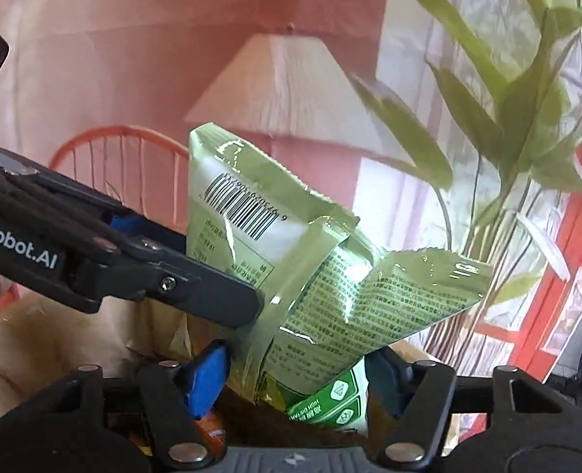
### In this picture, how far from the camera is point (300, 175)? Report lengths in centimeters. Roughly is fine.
44 centimeters

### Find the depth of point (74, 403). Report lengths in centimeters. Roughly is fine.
7 centimeters

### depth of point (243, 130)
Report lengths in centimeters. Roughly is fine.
43 centimeters

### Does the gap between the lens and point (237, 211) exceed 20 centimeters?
No

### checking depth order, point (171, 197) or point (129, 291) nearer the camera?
Point (129, 291)

